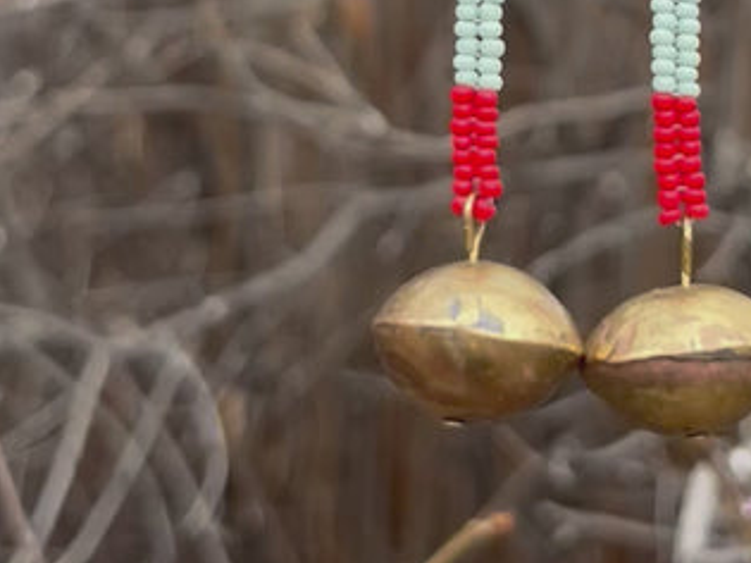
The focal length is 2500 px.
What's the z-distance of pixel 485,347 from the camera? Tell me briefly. Around 21.0 centimeters.
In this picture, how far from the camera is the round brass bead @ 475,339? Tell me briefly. It's 21.0 centimeters away.
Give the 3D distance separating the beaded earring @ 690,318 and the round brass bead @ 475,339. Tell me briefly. ~1.9 centimeters
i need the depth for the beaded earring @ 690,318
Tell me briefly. It's 21.5 centimeters away.
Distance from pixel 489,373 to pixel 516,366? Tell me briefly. It's about 0.2 centimeters.
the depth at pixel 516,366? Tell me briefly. That's 21.1 centimeters.
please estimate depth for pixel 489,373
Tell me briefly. Maybe 21.0 centimeters.
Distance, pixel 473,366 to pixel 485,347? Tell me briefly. Straight line: 0.2 centimeters.
